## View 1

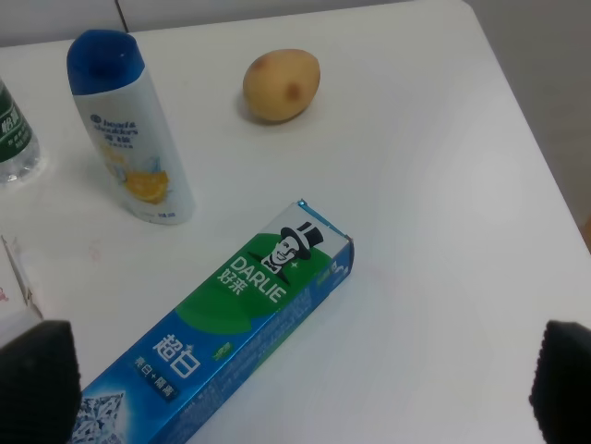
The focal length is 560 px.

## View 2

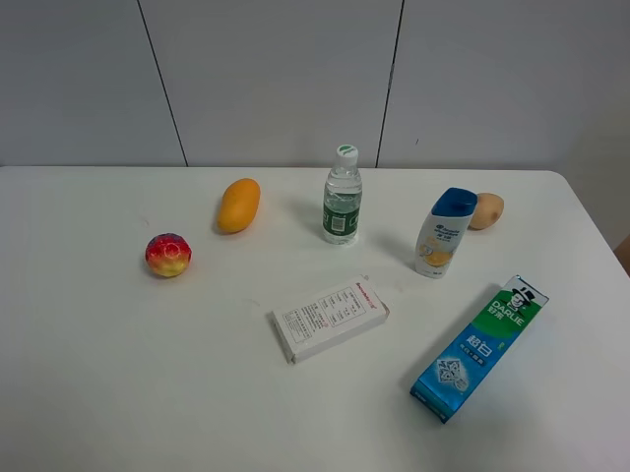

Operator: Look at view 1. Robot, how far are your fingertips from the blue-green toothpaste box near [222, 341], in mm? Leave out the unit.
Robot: 255
